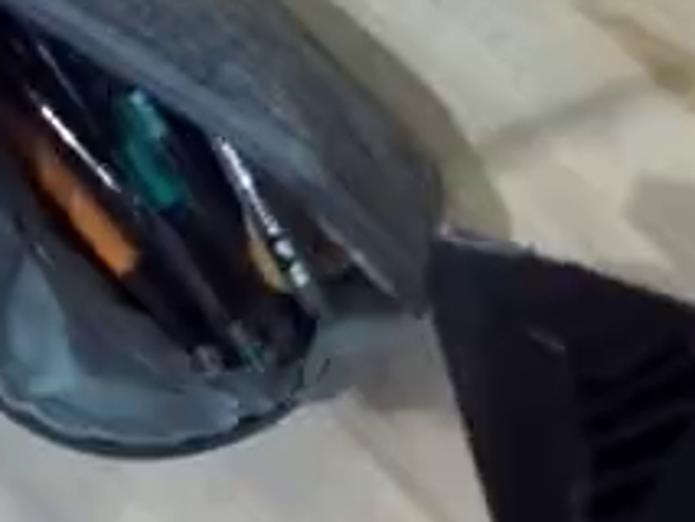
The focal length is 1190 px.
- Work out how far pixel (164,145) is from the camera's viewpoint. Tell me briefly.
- The depth of pixel (164,145) is 33.4 cm.
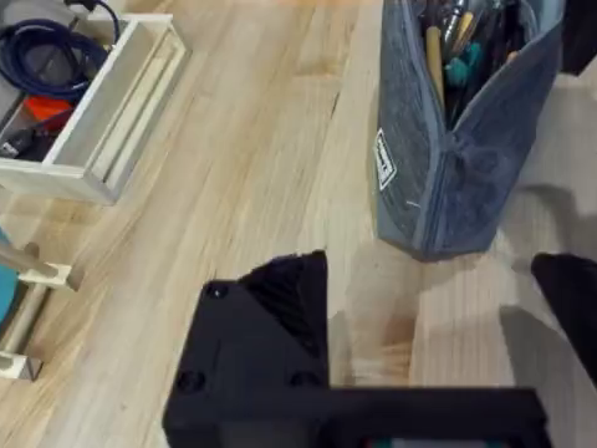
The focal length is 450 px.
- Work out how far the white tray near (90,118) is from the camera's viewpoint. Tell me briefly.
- The depth of the white tray near (90,118) is 39.6 cm.
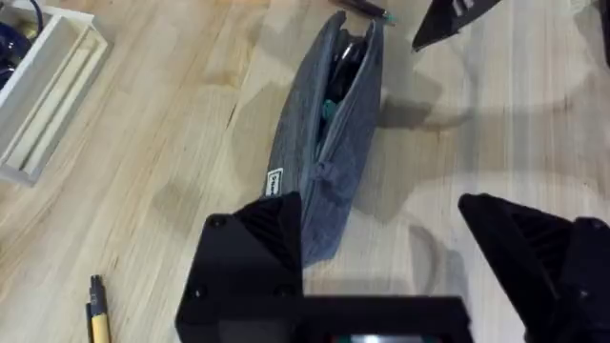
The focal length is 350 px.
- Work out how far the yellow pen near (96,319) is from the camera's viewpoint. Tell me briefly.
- The depth of the yellow pen near (96,319) is 28.0 cm.
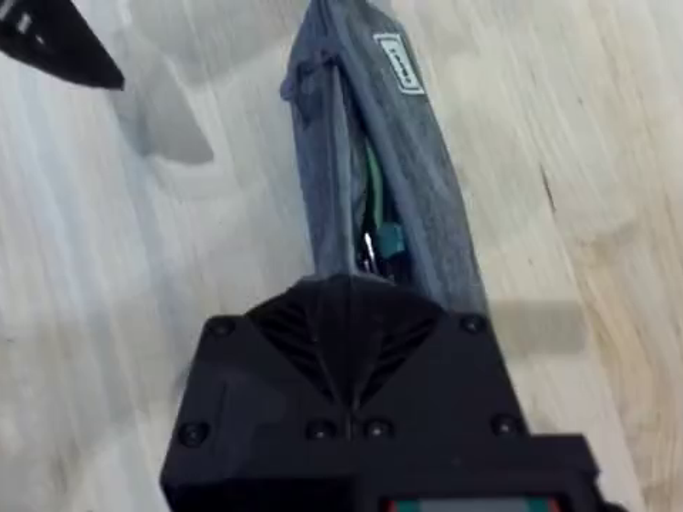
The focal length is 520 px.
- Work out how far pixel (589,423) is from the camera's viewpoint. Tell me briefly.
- The depth of pixel (589,423) is 30.8 cm.
